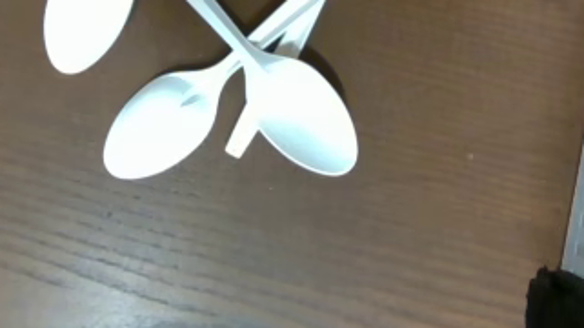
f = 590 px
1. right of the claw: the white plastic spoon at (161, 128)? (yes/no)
No.
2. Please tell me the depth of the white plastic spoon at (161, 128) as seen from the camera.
Roughly 10.7 inches.
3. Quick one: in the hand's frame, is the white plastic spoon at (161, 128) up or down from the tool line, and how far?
Down by 2.5 inches.
